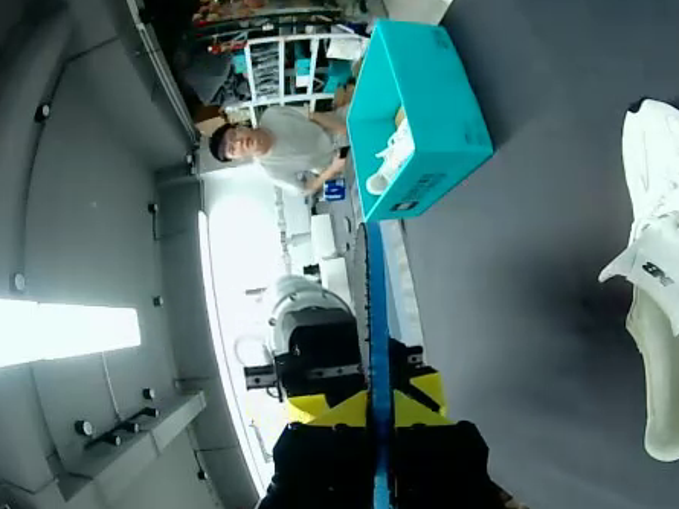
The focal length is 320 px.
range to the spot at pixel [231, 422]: 175.2 inches.
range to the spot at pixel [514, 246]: 17.0 inches.
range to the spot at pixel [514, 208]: 16.5 inches.
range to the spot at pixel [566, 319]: 13.1 inches.
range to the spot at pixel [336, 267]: 82.7 inches.
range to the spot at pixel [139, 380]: 133.1 inches.
